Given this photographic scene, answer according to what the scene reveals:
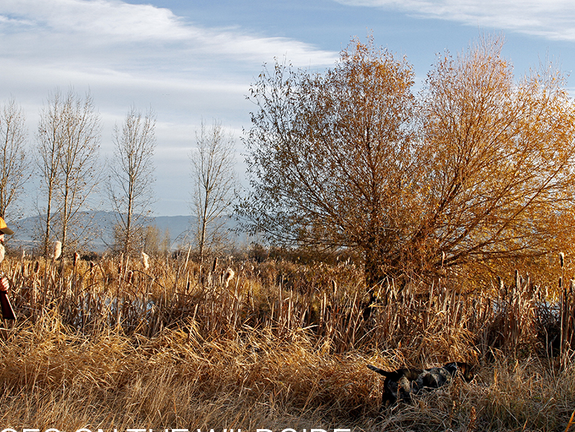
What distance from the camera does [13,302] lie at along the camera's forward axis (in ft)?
25.7

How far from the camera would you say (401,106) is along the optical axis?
16.8 metres

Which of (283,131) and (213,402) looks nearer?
(213,402)

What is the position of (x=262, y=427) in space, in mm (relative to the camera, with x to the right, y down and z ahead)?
(-204, 1713, 4804)

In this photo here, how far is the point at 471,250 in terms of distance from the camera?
16.2 metres

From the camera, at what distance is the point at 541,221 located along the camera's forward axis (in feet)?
51.6

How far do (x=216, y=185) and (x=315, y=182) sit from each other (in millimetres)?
20710

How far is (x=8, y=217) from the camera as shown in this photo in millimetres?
29207

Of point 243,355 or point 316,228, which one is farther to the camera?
point 316,228

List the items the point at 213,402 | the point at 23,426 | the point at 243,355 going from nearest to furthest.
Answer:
the point at 23,426
the point at 213,402
the point at 243,355

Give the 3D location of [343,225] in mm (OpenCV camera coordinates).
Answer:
(1545, 262, 16717)

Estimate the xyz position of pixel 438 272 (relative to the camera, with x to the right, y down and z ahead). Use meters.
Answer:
(3.83, 1.45, 15.34)

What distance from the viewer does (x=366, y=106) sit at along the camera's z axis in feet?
54.7

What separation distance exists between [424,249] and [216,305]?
29.8 feet

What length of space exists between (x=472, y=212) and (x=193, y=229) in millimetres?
21057

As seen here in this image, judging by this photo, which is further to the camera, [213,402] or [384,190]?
[384,190]

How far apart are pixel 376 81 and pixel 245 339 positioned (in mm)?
11043

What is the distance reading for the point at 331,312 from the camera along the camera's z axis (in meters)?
8.21

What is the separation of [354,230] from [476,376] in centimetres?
1021

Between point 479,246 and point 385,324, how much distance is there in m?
8.83

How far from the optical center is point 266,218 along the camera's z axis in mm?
17527

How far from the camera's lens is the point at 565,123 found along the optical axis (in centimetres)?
1577

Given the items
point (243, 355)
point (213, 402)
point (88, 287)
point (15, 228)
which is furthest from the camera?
point (15, 228)
